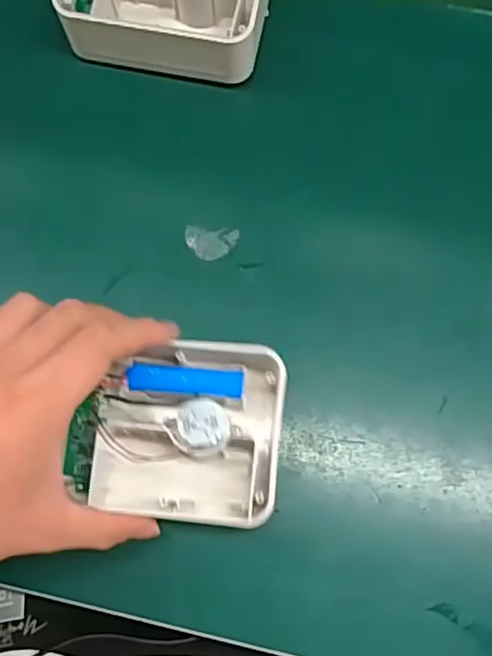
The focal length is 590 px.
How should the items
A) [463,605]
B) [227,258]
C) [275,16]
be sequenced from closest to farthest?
[463,605], [227,258], [275,16]

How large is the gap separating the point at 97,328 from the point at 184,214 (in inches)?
5.37

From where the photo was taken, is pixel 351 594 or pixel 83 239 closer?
pixel 351 594

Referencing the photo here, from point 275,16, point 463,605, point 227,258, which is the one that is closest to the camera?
point 463,605

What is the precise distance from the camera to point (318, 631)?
34.8 cm

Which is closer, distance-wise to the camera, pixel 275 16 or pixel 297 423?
pixel 297 423

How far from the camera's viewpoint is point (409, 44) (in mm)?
433

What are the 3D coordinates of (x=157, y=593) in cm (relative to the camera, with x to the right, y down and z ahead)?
(-5.5, 16.3, 34.3)

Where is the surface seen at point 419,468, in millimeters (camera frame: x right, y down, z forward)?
(106, 87, 356)

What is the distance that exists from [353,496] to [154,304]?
0.569 ft

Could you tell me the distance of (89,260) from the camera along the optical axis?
0.39m

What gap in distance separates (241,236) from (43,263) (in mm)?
130

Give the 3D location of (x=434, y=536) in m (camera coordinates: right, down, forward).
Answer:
(0.113, 0.126, 0.344)

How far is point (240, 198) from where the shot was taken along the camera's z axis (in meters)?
0.41

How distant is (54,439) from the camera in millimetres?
276

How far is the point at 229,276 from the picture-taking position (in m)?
0.39

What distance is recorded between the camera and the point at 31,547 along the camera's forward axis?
27.3cm

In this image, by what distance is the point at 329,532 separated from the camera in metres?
0.35

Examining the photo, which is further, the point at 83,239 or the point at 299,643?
the point at 83,239

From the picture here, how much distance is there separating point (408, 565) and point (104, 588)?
0.600 feet

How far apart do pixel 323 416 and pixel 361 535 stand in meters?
0.08

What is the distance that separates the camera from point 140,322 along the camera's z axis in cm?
31.6

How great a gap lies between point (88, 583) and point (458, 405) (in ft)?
0.82
